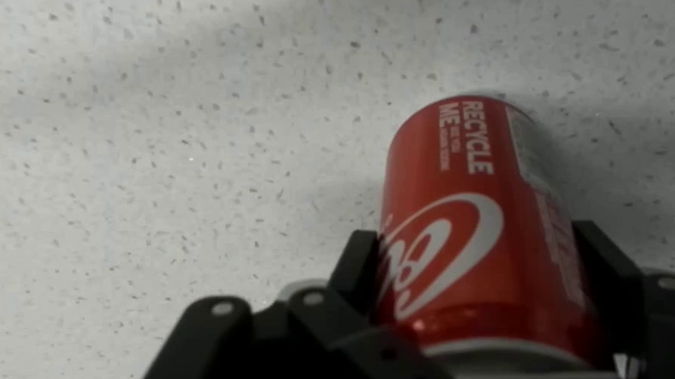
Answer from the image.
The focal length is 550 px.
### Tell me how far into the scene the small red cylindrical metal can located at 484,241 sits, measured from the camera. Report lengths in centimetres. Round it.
13 cm

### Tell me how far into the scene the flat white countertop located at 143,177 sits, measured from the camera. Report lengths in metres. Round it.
0.23 m

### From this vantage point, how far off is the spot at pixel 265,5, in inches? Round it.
7 in

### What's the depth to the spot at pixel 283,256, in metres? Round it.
0.25 m

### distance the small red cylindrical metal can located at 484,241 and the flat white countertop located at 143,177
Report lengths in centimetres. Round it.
16 cm

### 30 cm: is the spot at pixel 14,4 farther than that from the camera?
No

